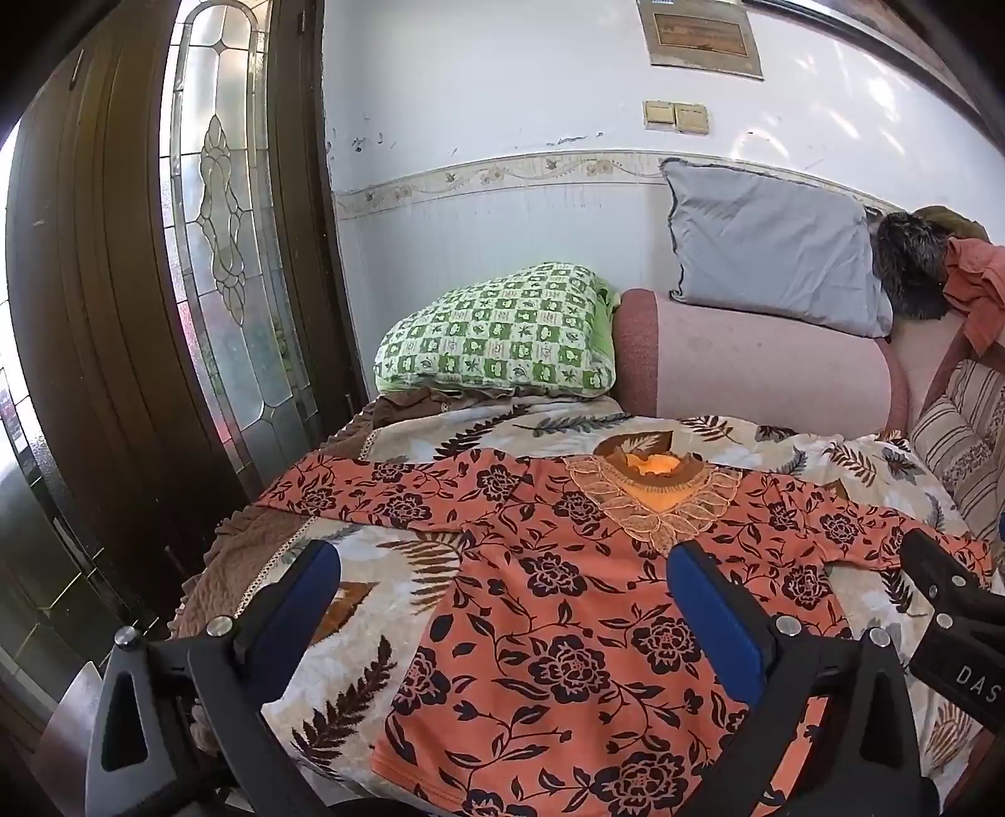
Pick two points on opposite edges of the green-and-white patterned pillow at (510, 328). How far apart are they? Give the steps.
Actual size ≈ 49.1 cm
Edge pixels: (394, 326), (611, 330)
Size in pixels = √((611 − 394)² + (330 − 326)²) = 217 px
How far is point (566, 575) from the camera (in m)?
0.403
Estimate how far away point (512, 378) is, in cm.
73.9
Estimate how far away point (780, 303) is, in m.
0.687
